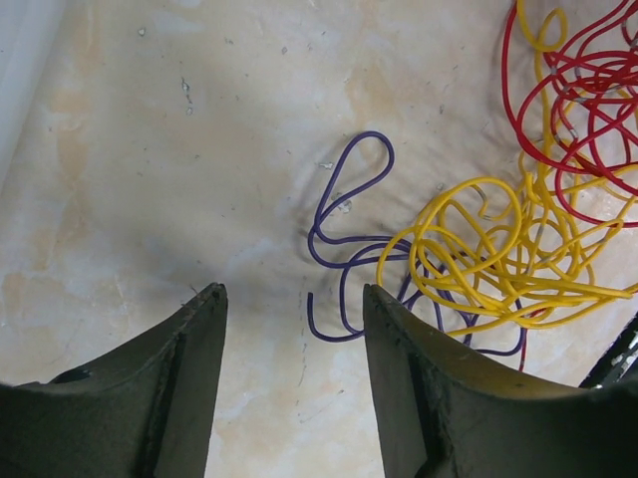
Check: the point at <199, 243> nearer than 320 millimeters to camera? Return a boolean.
True
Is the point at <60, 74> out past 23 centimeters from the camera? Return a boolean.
False
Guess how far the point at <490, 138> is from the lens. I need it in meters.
0.167 meters.
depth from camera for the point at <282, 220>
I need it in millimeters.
155 millimeters.
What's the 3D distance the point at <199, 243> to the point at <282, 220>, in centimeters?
3.0 centimeters.
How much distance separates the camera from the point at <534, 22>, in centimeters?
15.7 centimeters.
